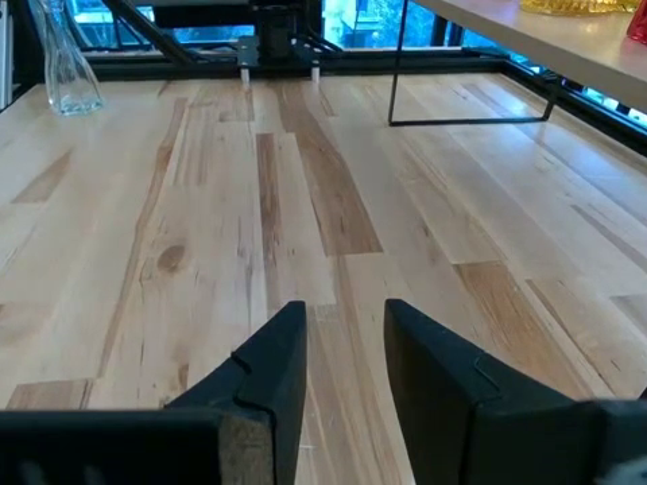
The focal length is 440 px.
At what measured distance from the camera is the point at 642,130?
1.634 ft

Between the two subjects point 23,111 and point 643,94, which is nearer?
point 643,94

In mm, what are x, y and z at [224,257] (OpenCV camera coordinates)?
(-72, 11, 313)

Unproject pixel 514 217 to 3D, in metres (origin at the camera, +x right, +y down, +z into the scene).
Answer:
(0.158, -0.021, 0.370)

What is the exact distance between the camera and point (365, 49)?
73.8 cm

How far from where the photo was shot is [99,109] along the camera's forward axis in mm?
549

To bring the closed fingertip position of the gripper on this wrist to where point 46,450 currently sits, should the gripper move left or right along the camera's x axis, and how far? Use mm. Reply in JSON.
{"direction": "left", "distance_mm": 28}

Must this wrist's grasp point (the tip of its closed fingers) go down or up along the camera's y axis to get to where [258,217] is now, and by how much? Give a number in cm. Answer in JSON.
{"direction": "up", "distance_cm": 3.9}

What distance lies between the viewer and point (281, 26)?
64.6 cm

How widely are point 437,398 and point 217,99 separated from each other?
1.935ft

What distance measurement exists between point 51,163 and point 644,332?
1.665 ft

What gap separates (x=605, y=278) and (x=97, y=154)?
0.466 meters

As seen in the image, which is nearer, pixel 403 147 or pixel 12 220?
pixel 12 220

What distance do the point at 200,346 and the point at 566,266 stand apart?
0.849 ft

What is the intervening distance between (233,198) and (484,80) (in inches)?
19.75

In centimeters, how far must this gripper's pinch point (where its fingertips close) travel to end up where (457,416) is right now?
4.6

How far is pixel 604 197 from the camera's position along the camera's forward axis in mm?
405

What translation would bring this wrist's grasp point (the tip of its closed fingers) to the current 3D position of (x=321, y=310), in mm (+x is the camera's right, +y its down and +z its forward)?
(-7, 24, 165)

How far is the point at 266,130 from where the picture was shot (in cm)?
50.6

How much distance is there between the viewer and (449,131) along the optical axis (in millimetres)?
522

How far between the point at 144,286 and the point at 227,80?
1.547ft

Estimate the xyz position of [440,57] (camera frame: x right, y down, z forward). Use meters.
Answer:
(0.191, -0.306, 0.729)

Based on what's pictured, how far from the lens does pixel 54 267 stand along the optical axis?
0.297 metres

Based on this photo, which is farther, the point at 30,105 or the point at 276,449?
the point at 30,105

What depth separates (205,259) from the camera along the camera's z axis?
0.310 m

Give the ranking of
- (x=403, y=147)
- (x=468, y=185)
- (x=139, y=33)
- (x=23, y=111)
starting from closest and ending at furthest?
(x=468, y=185) → (x=403, y=147) → (x=23, y=111) → (x=139, y=33)

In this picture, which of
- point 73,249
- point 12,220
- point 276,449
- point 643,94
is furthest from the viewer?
point 12,220
